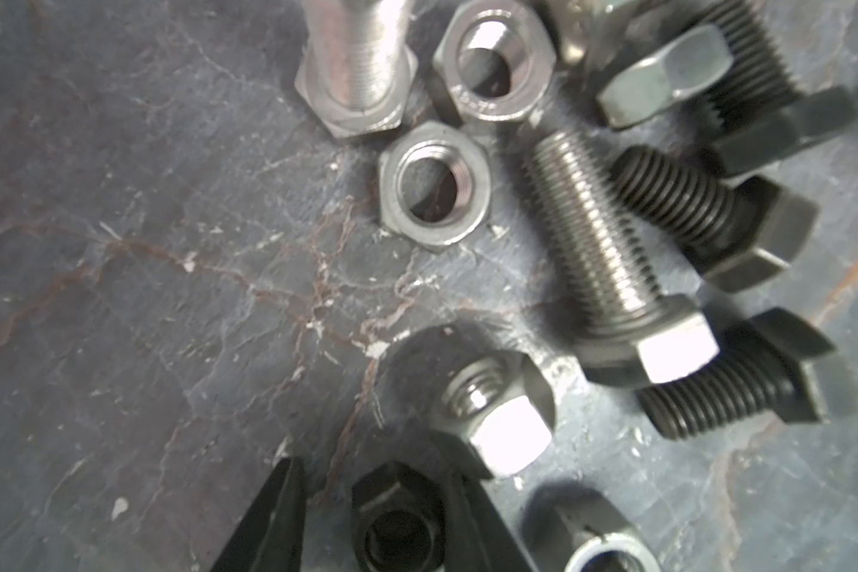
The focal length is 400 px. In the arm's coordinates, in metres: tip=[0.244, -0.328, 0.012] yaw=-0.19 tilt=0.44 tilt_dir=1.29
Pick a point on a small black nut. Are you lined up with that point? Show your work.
Small black nut: at (396, 500)
Where the gripper would land: (367, 487)
Error right in the picture ≈ 0.006 m
Error up in the picture ≈ 0.001 m
Picture right, in the arm's axes = (cos(yaw), sin(yaw)) = (cos(-0.19), sin(-0.19)) = (0.982, -0.189)
Picture up, in the arm's axes = (-sin(yaw), cos(yaw)) = (0.189, 0.982)
Move = error right * picture right + error up * picture up = 0.006 * (0.982, -0.189) + 0.001 * (0.189, 0.982) = (0.006, 0.000) m
Goal = tip + move = (0.244, -0.328) + (0.006, 0.000) = (0.250, -0.328) m
Length of the move = sqrt(0.006^2 + 0.000^2) = 0.006 m
Lined up (within 0.02 m)? 0.006 < 0.02, so yes
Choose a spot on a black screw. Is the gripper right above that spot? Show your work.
Black screw: at (776, 121)
Where the gripper would land: (367, 487)
Error right in the picture ≈ 0.079 m
Error up in the picture ≈ 0.075 m
Picture right, in the arm's axes = (cos(yaw), sin(yaw)) = (cos(-0.19), sin(-0.19)) = (0.982, -0.189)
Picture up, in the arm's axes = (-sin(yaw), cos(yaw)) = (0.189, 0.982)
Move = error right * picture right + error up * picture up = 0.079 * (0.982, -0.189) + 0.075 * (0.189, 0.982) = (0.092, 0.059) m
Goal = tip + move = (0.244, -0.328) + (0.092, 0.059) = (0.336, -0.269) m
Length of the move = sqrt(0.092^2 + 0.059^2) = 0.109 m
Lined up (within 0.02 m)? 0.109 >= 0.02, so no
